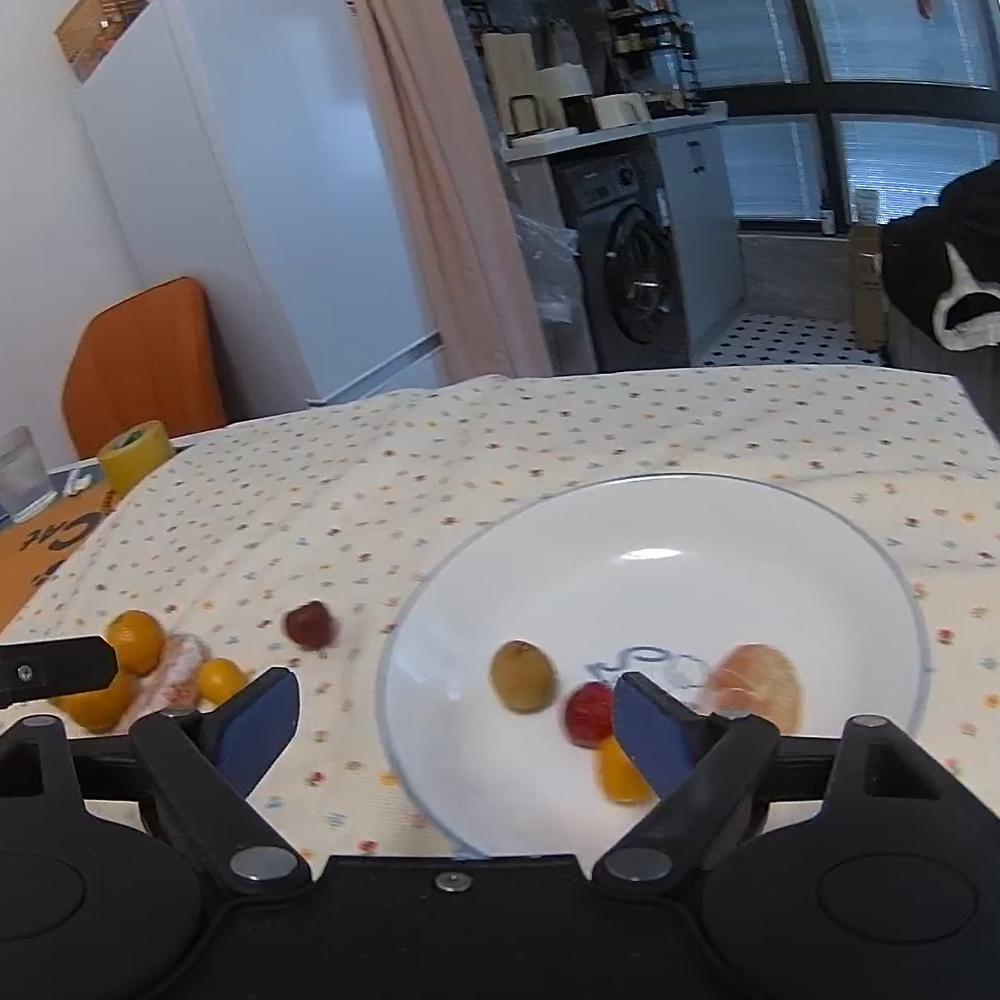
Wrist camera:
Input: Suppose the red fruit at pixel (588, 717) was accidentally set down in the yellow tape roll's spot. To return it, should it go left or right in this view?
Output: right
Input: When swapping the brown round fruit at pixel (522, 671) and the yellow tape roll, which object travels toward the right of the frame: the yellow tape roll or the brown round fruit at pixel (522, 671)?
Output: the yellow tape roll
